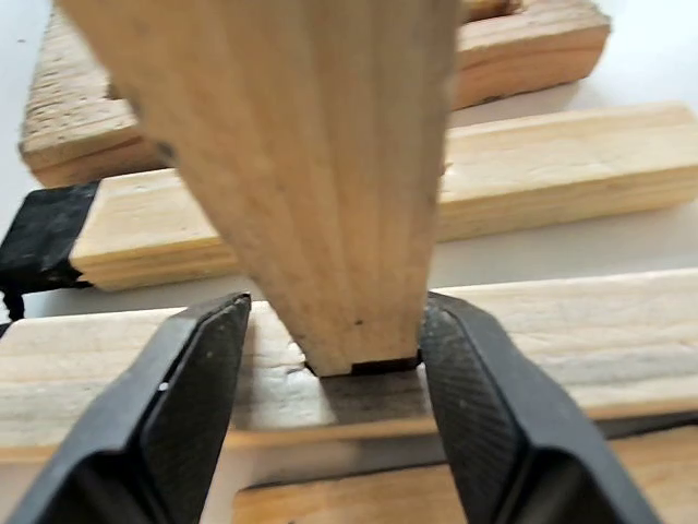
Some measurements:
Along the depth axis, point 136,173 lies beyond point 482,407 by 3 in.
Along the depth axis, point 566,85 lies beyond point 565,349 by 3 in.
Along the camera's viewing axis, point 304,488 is 4 in out.
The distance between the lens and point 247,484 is 4 in.
